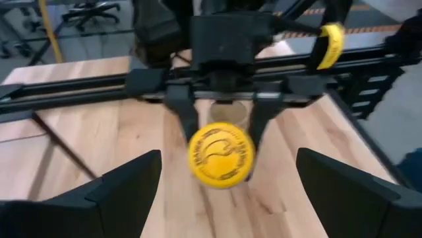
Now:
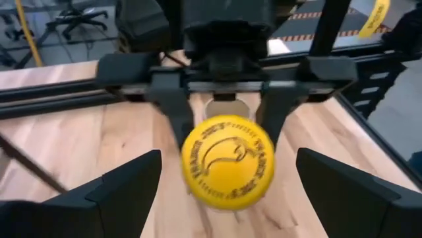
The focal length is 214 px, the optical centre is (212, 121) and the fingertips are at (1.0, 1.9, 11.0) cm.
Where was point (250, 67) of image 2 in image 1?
[243, 82]
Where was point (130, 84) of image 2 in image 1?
[150, 93]
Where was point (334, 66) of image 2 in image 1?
[307, 84]
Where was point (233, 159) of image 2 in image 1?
[222, 154]
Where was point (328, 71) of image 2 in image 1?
[303, 86]
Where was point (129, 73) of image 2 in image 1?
[150, 85]
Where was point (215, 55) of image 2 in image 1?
[215, 74]
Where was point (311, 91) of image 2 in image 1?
[292, 100]
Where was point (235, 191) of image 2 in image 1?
[222, 175]
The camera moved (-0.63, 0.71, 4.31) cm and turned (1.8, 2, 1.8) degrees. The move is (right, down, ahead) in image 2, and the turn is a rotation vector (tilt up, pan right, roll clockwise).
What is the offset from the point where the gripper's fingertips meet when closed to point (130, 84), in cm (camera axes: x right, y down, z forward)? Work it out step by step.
Same point in image 1: (150, 93)
Lens distortion: small, but there's too little parallax to triangulate reliably
Depth by eye ≈ 15.2 cm
Right of the camera = (x − centre x) × depth / focal length = (130 − 212) × 15.2 / 214 = -5.8 cm
Down from the camera = (y − centre y) × depth / focal length = (84 − 121) × 15.2 / 214 = -2.6 cm
From the fingertips = (right, down, depth) − fingertips = (-5.8, -2.6, 15.2) − (1.0, 1.9, 11.0) = (-6.8, -4.5, 4.2) cm
Between the fingers? no
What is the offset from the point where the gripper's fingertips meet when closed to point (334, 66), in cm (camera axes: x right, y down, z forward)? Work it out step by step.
Same point in image 1: (307, 84)
Lens distortion: small
Corrected for the turn = (307, 84) rotated by (-1.8, -2, -1.8) degrees = (297, 89)
Disparity in x = 297 − 334 = -37 px
Pixels from centre = 297 − 212 = 85 px
Depth = (focal length × move right − pixels from centre × move ahead) / disparity = (214 × (-0.63) − 85 × 4.31) / (-37) = (-134.82 − 366.35) / (-37) = -501.17 / (-37) = 13.5 cm
Right of the camera = (x − centre x) × depth / focal length = (334 − 212) × 13.5 / 214 = 7.7 cm
Down from the camera = (y − centre y) × depth / focal length = (66 − 121) × 13.5 / 214 = -3.5 cm
From the fingertips = (right, down, depth) − fingertips = (7.7, -3.5, 13.5) − (1.0, 1.9, 11.0) = (6.7, -5.4, 2.5) cm
Between the fingers? no
